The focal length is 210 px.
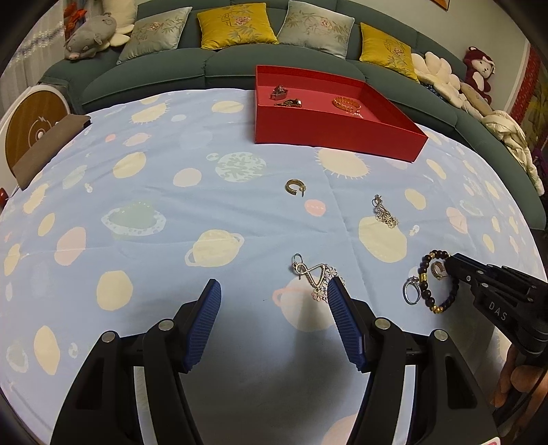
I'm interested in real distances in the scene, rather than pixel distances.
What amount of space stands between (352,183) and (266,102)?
21.5 centimetres

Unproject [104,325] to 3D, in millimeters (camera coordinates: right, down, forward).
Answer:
(-124, 69, 105)

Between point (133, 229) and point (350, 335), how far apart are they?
0.176 meters

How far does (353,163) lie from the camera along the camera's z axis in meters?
0.233

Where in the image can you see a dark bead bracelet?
(428, 274)

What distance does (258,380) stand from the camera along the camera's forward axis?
0.105 meters

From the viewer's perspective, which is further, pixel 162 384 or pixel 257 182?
pixel 257 182

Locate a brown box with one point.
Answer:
(48, 147)

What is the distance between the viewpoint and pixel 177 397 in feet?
0.136

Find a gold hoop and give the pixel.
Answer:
(294, 187)

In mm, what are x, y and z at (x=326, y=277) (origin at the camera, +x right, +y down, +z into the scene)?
(38, 35, 150)

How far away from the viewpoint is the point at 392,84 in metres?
0.736

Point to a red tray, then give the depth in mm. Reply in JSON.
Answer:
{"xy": [329, 127], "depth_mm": 218}

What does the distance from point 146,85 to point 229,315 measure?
0.995 metres

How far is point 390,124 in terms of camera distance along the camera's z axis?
0.304 metres

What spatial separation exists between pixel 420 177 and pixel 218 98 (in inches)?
13.75

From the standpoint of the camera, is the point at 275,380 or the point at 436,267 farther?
the point at 436,267

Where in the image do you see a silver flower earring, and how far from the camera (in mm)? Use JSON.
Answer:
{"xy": [317, 276], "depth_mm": 150}

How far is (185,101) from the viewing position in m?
0.297

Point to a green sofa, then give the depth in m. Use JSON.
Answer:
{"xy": [240, 65], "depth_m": 0.660}

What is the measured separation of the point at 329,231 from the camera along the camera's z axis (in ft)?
0.570

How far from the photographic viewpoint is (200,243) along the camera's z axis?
0.506 ft

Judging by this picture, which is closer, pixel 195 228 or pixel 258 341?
pixel 258 341
